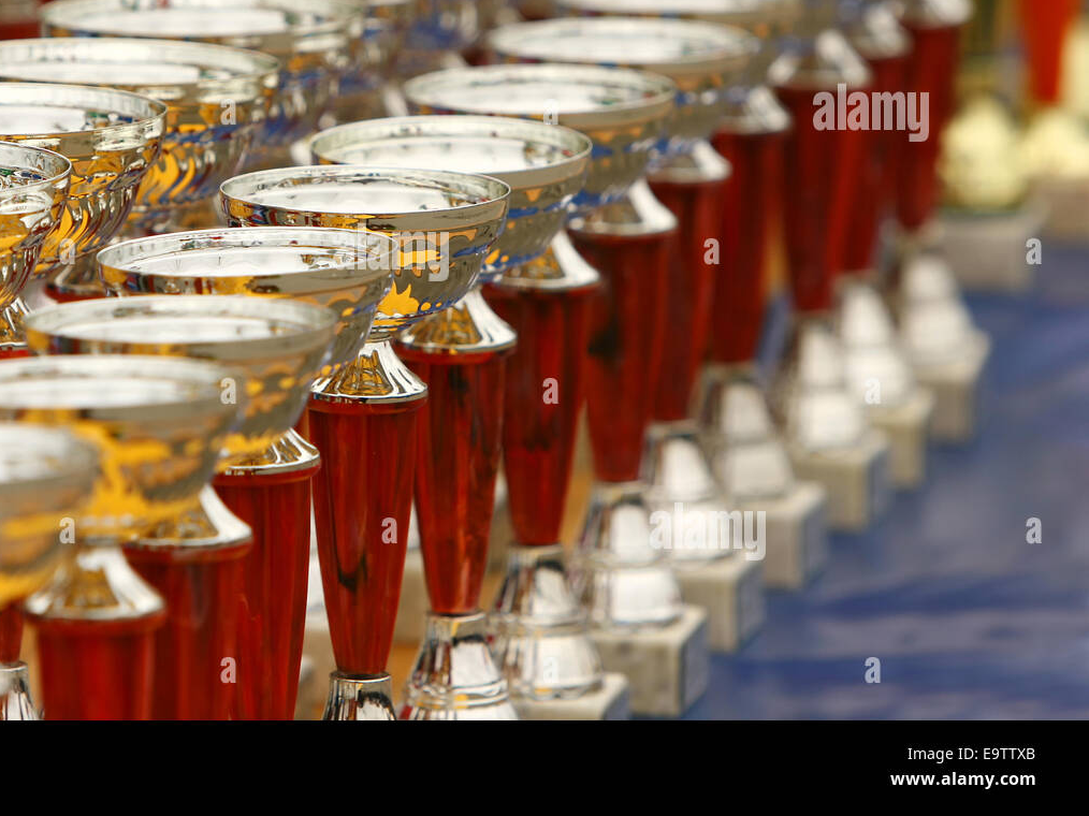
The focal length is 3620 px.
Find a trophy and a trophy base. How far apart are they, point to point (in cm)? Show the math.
Trophy: pixel (590, 382), depth ≈ 172.2 cm
Trophy base: pixel (542, 629), depth ≈ 164.0 cm
Offset in the image plane ≈ 11.3 cm
Depth offset = 172.2 − 164.0 = 8.2 cm
Total distance = √(offset in the image plane² + depth offset²) = √(11.3² + 8.2²) = 14.0 cm
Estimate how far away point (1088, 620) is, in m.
1.917
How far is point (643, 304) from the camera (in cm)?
170.8
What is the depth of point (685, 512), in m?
1.874
